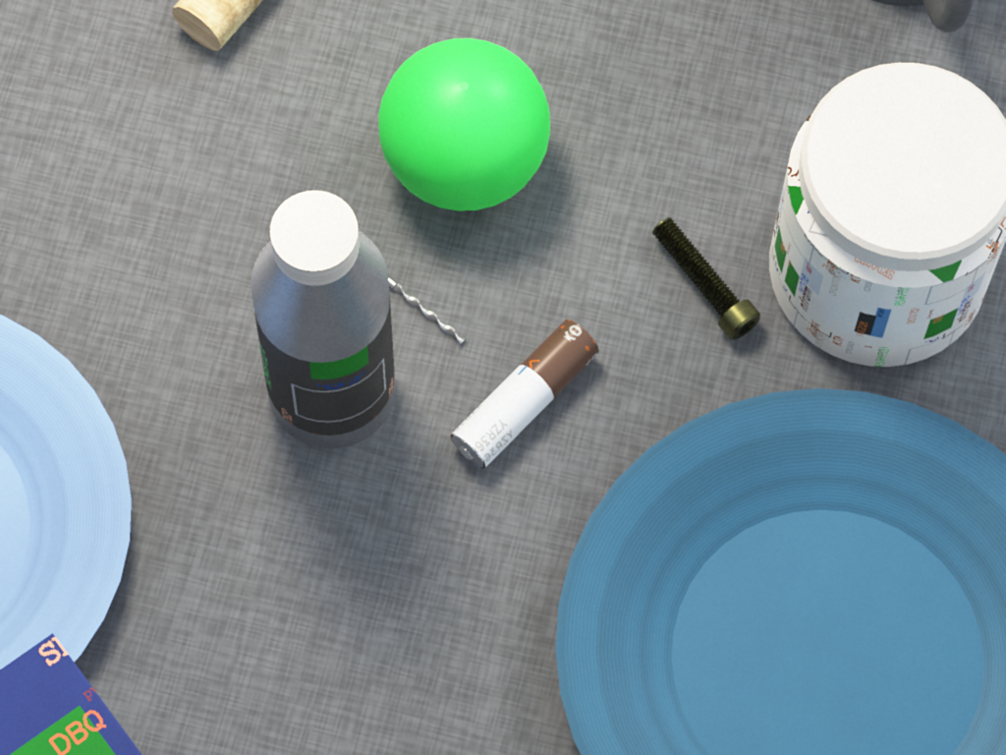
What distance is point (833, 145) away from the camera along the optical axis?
1170mm

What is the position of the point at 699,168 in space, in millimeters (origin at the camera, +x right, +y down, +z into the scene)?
(78, -83, 1281)

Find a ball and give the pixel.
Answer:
(464, 124)

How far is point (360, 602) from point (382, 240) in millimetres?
149

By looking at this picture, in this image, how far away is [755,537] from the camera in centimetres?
122.1

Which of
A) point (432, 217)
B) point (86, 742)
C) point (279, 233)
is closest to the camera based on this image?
point (86, 742)

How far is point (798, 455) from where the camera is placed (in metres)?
1.23

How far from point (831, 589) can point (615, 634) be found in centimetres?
8.5

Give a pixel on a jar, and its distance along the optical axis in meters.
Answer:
(891, 214), 1.160 meters

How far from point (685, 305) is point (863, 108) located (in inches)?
4.91

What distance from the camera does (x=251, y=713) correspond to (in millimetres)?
1198

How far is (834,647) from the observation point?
47.45 inches

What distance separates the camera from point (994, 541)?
1213 mm

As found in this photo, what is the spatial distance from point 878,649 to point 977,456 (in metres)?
0.08

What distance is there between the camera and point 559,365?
4.039 ft

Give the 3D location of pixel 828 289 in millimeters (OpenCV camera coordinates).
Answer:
(121, -33, 1196)

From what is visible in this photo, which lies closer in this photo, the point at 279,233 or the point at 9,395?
the point at 279,233

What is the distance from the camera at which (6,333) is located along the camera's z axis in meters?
1.24

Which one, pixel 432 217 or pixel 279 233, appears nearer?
pixel 279 233
